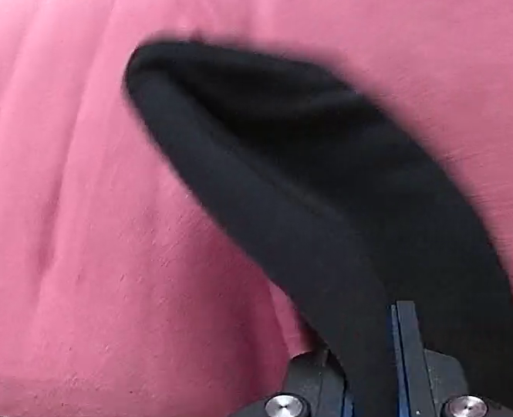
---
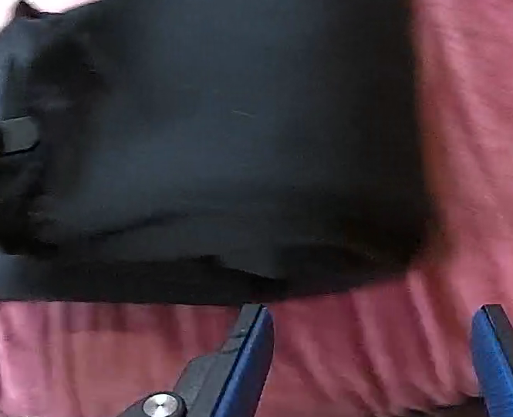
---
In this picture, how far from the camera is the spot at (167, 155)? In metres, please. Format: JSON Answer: {"estimate_m": 0.166}
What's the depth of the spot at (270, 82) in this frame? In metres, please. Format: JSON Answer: {"estimate_m": 0.155}
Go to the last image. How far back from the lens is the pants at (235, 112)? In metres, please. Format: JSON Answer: {"estimate_m": 0.158}
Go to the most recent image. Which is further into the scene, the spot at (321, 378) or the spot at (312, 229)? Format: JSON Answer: {"estimate": "spot at (321, 378)"}
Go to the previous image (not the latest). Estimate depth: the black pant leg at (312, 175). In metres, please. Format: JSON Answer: {"estimate_m": 0.177}
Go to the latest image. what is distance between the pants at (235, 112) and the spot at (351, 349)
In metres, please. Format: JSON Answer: {"estimate_m": 0.097}
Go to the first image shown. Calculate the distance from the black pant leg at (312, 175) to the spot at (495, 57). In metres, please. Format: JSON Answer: {"estimate_m": 0.185}
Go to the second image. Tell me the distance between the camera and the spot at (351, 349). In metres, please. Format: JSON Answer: {"estimate_m": 0.175}
